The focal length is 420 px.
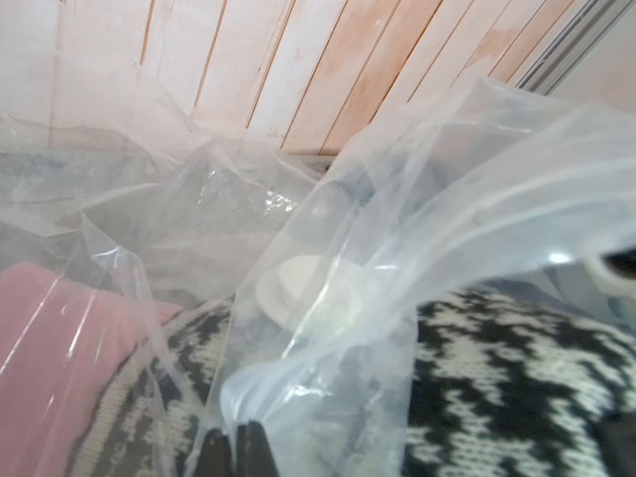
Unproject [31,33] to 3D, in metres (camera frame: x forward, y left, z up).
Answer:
(0.295, 0.231, 0.156)

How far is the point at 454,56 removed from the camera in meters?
0.592

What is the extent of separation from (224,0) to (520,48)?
46.5 centimetres

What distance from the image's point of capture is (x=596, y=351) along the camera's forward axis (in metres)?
0.126

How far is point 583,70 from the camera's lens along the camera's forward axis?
0.680 meters

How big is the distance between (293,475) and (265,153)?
0.420m

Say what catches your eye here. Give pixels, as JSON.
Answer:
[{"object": "round white valve", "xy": [301, 286]}]

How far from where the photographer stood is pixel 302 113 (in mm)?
517

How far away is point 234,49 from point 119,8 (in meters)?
0.119

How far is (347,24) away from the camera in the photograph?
18.12 inches

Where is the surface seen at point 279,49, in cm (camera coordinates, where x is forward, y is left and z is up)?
(43.5, 4.2, 18.8)

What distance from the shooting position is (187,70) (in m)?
0.393

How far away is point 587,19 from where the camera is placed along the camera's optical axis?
0.651 meters

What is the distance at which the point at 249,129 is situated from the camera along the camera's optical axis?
49.0cm
